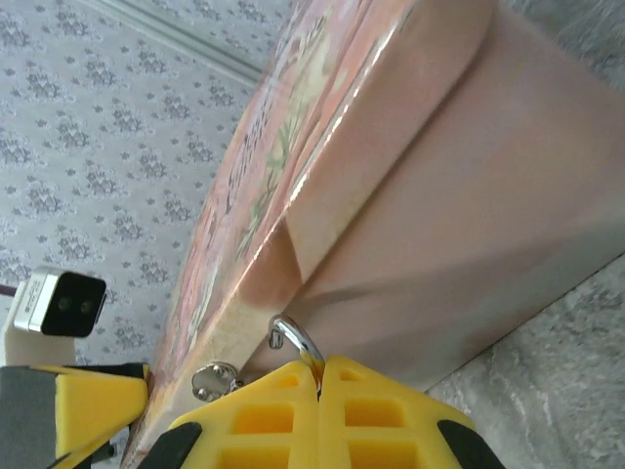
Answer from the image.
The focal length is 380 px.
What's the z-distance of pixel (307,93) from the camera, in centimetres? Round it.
It's about 10 centimetres away.
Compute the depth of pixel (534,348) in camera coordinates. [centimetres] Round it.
It's 11 centimetres away.
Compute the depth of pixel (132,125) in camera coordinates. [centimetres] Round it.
About 66 centimetres from the camera.
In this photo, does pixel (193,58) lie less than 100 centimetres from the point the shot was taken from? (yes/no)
yes
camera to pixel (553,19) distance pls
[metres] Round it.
Roughly 0.15 metres.
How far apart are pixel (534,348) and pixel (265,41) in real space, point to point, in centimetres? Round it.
About 67 centimetres, straight-line.
